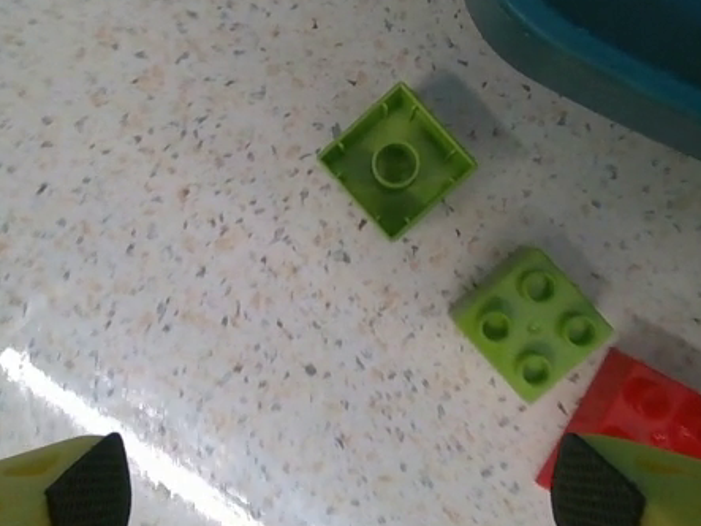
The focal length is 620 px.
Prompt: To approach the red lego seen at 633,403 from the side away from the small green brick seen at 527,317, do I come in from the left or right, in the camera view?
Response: right

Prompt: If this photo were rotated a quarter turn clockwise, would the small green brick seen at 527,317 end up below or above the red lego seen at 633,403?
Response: above

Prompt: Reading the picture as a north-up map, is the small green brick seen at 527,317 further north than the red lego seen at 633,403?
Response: yes

